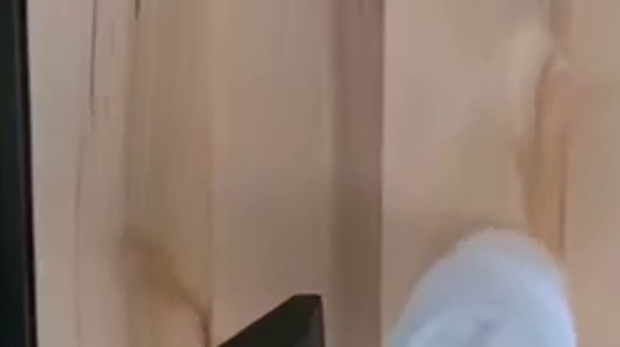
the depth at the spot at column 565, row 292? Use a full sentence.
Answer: Relative to the camera, the spot at column 565, row 292 sits at a depth of 17.0 centimetres.
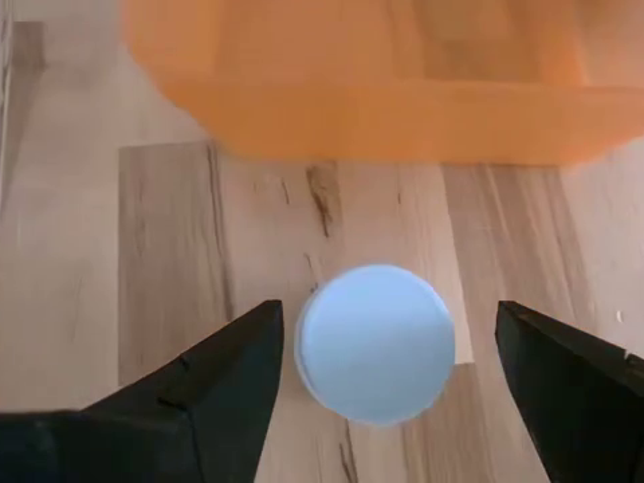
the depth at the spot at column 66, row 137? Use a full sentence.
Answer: Relative to the camera, the spot at column 66, row 137 sits at a depth of 18.8 centimetres.
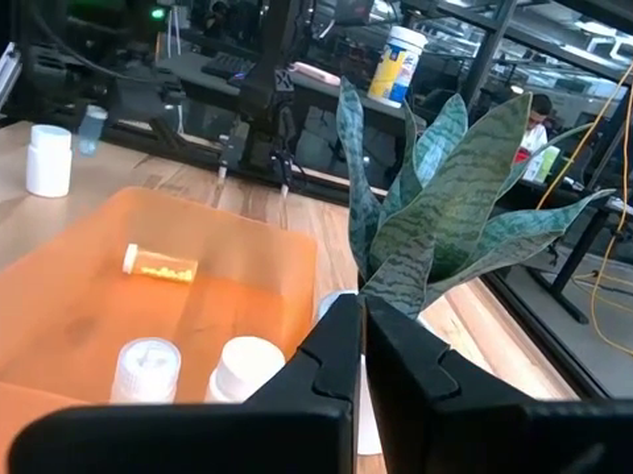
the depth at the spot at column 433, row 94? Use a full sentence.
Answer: Relative to the camera, the spot at column 433, row 94 sits at a depth of 322.0 centimetres.
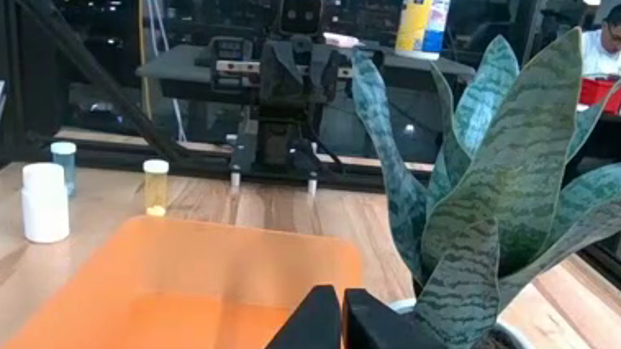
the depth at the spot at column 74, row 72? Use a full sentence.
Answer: Relative to the camera, the spot at column 74, row 72 sits at a depth of 80.3 centimetres.
